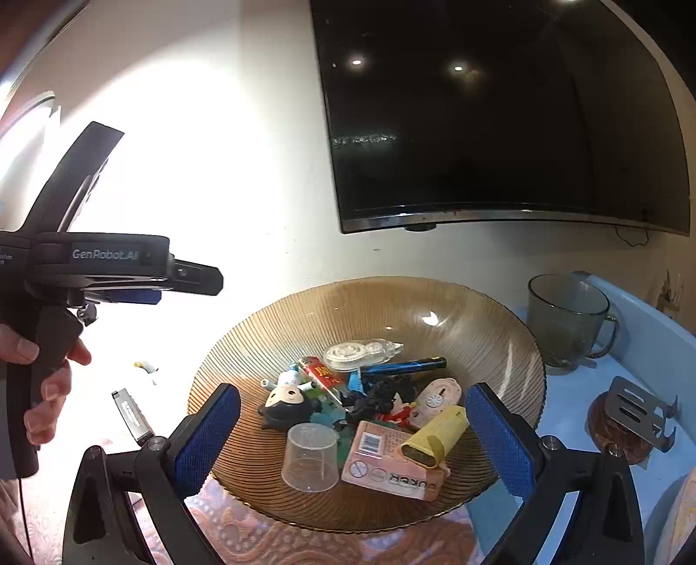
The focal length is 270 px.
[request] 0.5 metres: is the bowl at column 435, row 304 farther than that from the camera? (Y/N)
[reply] N
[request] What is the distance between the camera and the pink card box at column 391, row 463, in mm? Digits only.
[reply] 127
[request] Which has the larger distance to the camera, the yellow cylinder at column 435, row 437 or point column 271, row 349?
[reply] point column 271, row 349
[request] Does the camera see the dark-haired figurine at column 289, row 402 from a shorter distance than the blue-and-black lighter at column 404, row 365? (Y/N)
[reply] Y
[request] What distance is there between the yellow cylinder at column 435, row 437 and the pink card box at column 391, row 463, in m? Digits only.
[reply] 0.030
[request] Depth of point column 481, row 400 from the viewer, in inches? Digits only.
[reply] 3.4
